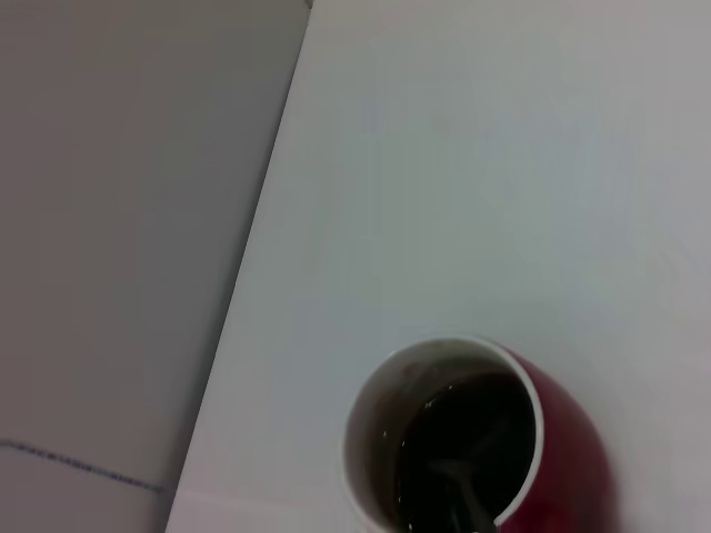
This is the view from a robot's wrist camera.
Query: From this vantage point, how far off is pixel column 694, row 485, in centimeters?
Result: I'd say 26 centimeters.
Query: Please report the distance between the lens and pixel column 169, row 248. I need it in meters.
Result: Roughly 0.42 meters from the viewpoint.
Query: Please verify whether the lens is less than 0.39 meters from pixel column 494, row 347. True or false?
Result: True.
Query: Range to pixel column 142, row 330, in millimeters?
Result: About 399 millimeters from the camera.
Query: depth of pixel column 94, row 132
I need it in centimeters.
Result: It's 38 centimeters away.
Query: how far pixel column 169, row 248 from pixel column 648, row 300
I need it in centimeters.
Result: Somewhere around 27 centimeters.
